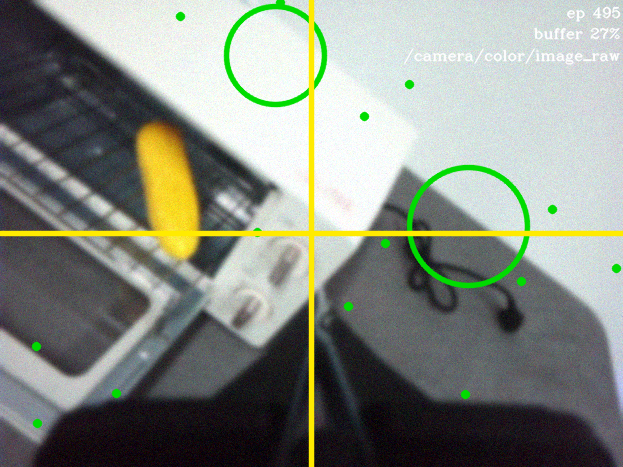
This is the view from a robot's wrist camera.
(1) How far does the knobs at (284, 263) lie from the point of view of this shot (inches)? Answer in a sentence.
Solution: In this image, the depth of the knobs at (284, 263) is roughly 12.1 inches.
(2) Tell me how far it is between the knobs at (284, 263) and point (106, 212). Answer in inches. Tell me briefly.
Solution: Straight-line distance, the knobs at (284, 263) to point (106, 212): 7.6 inches.
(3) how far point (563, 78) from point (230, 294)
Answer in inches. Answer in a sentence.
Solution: The actual distance between point (563, 78) and point (230, 294) is close to 23.4 inches.
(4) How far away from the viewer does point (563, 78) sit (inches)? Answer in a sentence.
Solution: Point (563, 78) is at a depth of 26.0 inches.
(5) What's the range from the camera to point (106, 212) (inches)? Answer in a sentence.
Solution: The range from the camera to point (106, 212) is 15.6 inches.
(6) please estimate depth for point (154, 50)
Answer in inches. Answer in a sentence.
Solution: Point (154, 50) appears at a camera distance of 12.2 inches.
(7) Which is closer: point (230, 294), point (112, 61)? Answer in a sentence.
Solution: Of point (230, 294) and point (112, 61), the camera is closer to point (112, 61).
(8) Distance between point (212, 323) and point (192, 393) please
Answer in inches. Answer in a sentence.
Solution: The vector from point (212, 323) to point (192, 393) has a length of 2.8 inches.
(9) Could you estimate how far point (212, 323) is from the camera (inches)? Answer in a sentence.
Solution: In this image, the depth of point (212, 323) is roughly 17.3 inches.
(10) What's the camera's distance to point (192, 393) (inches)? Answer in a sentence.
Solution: From the lens, point (192, 393) is about 15.3 inches away.
